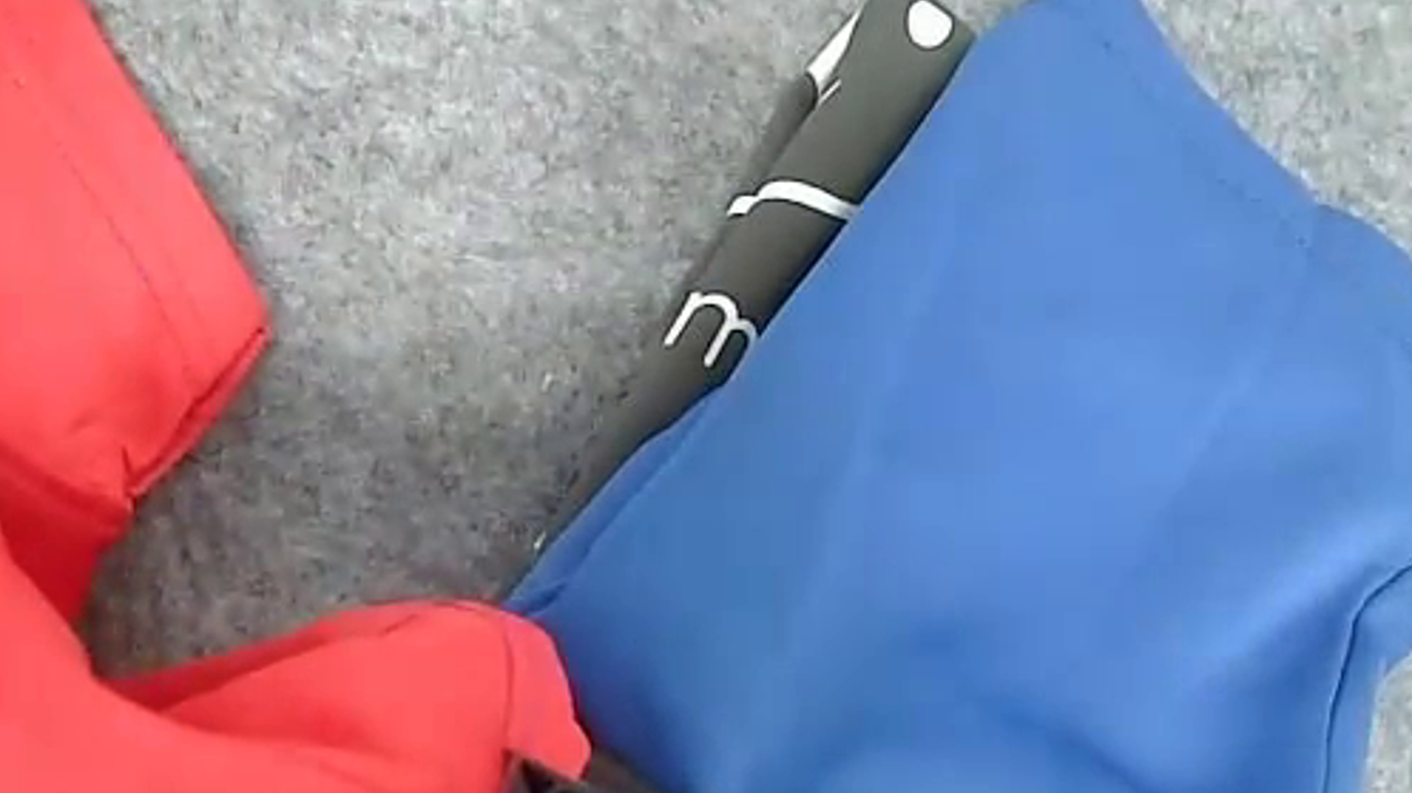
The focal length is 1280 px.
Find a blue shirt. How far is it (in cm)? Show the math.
Location: (1058, 538)
Edges: (789, 304), (1359, 787)
Span in the image = √((1359 − 789)² + (787 − 304)²) = 747 px
True span ≈ 13.3 cm
Depth = focal length × true span / span in the image = 1280 × 13.3 / 747 = 22.8 cm
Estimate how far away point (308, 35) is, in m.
0.238
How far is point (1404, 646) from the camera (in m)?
0.247
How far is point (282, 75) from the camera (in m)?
0.236
